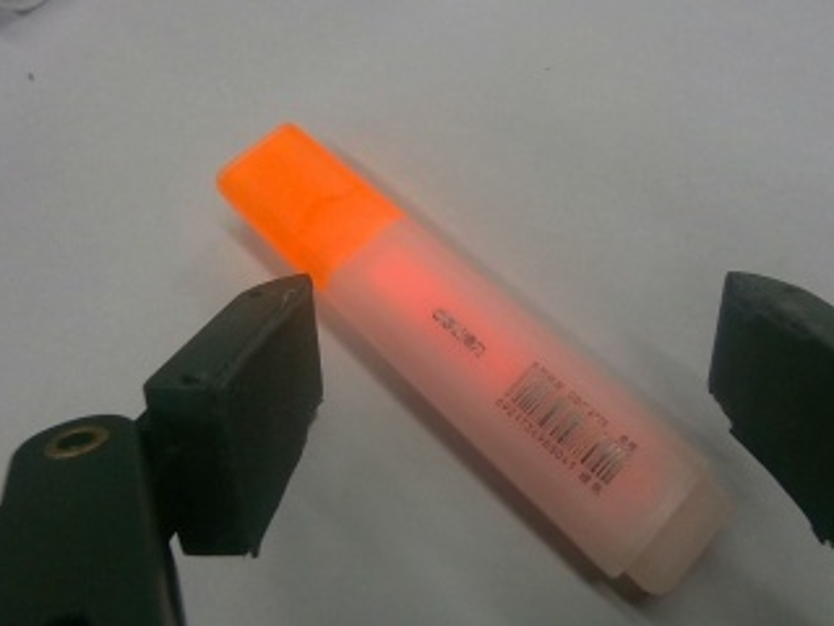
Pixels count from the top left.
> width check, the orange highlighter at x=467, y=358 vs 4.2 centimeters: is it wider
No
> Actual length of the orange highlighter at x=467, y=358, please.
Around 12 centimeters
> What depth does the camera see the orange highlighter at x=467, y=358 at?
Around 10 centimeters
